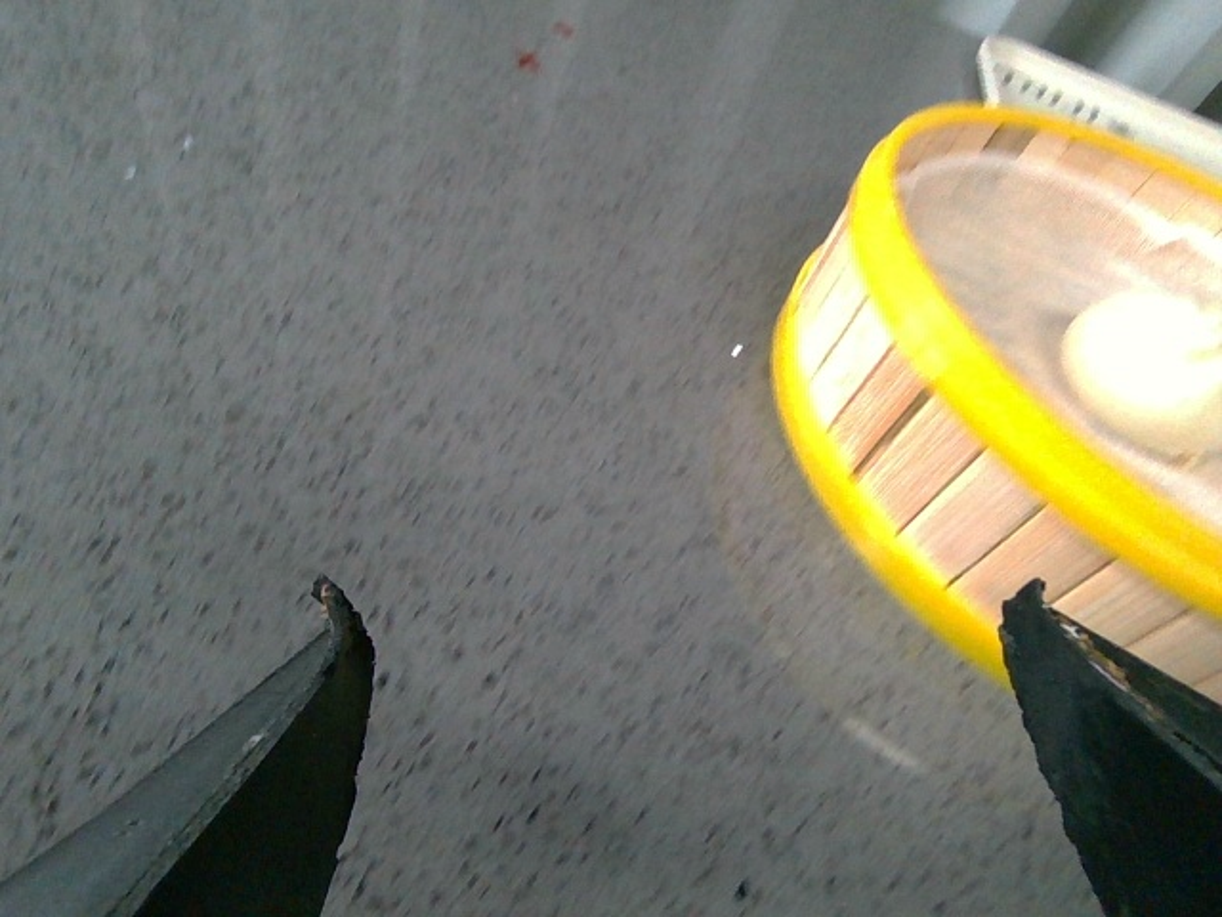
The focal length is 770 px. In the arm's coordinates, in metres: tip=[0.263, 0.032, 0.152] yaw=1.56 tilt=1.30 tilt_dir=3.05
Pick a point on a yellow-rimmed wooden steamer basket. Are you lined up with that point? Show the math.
Yellow-rimmed wooden steamer basket: pixel (944, 440)
Going straight down, the gripper lands at: (559, 800)
Gap right in the picture ≈ 0.077 m
Gap up in the picture ≈ 0.074 m
Picture right, in the arm's axes = (cos(yaw), sin(yaw)) = (cos(1.56), sin(1.56)) = (0.011, 1.000)
Picture up, in the arm's axes = (-sin(yaw), cos(yaw)) = (-1.000, 0.011)
Move = gap right × picture right + gap up × picture up = 0.077 × (0.011, 1.000) + 0.074 × (-1.000, 0.011) = (-0.073, 0.078) m
Target = tip + move = (0.263, 0.032) + (-0.073, 0.078) = (0.190, 0.110) m
Length of the move = √((-0.073)² + 0.078²) = 0.107 m
Lined up (within 0.02 m)? 0.107 ≥ 0.02, so no
